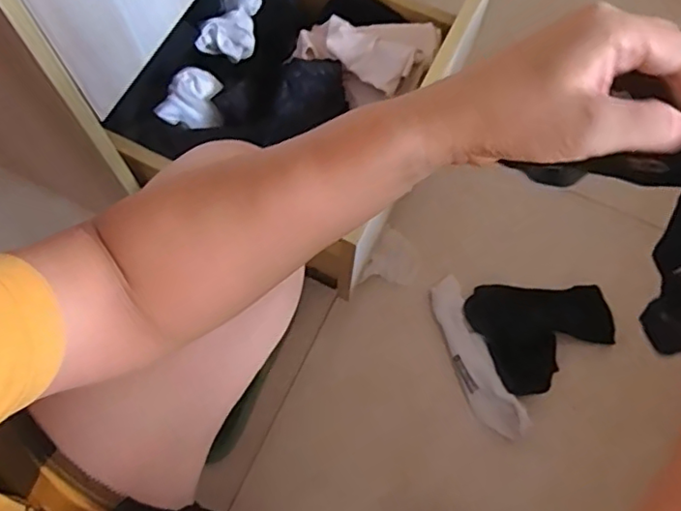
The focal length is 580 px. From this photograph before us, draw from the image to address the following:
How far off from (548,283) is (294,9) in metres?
0.498

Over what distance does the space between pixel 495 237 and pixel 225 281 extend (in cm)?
56.3

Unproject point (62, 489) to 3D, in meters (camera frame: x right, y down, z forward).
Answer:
(-0.188, 0.158, 0.390)

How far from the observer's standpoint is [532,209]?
0.796m

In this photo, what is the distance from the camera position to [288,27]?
76.5 centimetres

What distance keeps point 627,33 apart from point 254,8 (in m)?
0.599

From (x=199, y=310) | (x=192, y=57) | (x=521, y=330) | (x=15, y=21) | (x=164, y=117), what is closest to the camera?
(x=199, y=310)

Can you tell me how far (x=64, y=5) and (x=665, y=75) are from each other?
424mm

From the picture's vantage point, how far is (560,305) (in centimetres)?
79.1

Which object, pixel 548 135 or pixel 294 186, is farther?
pixel 294 186

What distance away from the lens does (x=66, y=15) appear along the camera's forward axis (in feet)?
1.508

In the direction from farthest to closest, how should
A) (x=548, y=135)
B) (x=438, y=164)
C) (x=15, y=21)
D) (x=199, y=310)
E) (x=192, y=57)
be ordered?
(x=192, y=57), (x=15, y=21), (x=199, y=310), (x=438, y=164), (x=548, y=135)

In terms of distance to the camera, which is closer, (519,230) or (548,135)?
(548,135)

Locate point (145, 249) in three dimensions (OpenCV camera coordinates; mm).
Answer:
(-101, -3, 299)

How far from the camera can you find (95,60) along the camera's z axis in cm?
51.3

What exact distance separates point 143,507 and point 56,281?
21.3 cm

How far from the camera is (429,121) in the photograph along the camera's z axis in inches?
10.65

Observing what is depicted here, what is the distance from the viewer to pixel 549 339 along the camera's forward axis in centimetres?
78.0

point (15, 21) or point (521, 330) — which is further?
point (521, 330)

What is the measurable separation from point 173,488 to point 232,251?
0.752ft

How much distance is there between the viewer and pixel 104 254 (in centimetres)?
30.0

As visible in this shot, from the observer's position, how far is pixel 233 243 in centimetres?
30.7

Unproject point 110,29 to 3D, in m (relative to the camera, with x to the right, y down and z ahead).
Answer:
(-0.205, -0.201, 0.514)
